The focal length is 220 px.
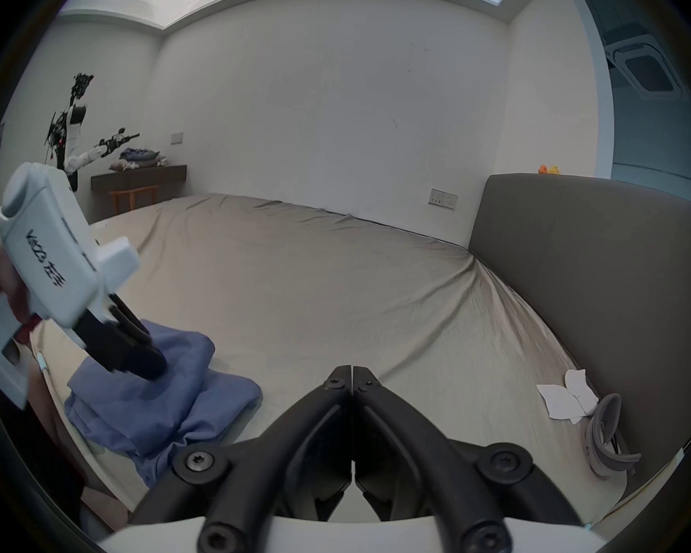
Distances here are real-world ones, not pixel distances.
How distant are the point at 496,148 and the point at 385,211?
2.809ft

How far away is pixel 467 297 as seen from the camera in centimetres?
60.7

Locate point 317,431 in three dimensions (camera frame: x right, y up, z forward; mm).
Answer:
(-10, -51, 61)

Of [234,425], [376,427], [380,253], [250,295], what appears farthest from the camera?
[380,253]

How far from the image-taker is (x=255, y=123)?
1218 mm

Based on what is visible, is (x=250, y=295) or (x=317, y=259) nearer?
(x=250, y=295)

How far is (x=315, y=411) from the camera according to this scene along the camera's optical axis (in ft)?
0.229

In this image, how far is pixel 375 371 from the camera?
31.8 centimetres

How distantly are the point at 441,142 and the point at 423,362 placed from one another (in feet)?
4.240

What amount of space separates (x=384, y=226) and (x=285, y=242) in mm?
749

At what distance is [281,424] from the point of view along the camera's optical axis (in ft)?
0.201

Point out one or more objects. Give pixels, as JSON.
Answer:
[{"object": "grey headboard", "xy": [609, 265]}]

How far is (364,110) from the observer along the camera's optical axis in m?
1.099

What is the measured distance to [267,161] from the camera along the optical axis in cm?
132.4

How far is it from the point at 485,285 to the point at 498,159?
3.021ft

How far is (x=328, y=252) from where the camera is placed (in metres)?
0.737

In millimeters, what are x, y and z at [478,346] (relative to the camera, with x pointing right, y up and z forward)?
(280, -150, 399)

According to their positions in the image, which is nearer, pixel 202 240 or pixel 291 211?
pixel 202 240
